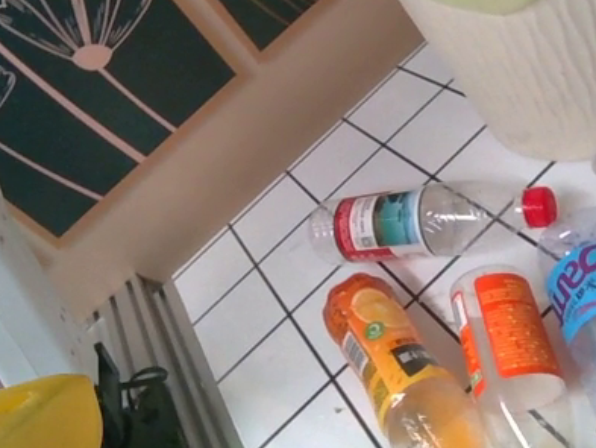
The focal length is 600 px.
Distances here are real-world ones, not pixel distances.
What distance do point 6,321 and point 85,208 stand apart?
1.223 ft

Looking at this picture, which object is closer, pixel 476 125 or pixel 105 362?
pixel 105 362

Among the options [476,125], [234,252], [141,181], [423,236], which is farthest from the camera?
[141,181]

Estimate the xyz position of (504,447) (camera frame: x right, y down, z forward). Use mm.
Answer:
(128, 137, 371)

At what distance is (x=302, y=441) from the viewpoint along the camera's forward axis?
0.506m

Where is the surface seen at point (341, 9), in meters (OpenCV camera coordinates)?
(0.059, -0.289, 0.789)

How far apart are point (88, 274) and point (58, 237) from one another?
6.6 centimetres

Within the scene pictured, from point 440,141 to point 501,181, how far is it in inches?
4.12

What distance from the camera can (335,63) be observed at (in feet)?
2.674

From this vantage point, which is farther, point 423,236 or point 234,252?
point 234,252

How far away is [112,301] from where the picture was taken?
2.725ft

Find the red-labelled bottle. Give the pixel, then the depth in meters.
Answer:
(414, 220), 0.497 meters

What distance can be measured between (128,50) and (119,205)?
0.653 ft

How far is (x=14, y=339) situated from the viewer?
1.399 ft

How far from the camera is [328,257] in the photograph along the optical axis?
1.892 ft

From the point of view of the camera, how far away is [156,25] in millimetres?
711

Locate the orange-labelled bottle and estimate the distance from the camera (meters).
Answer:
[505,334], 0.382 meters

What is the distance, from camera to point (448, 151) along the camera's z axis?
0.613 meters

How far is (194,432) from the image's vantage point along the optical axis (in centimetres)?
58.1
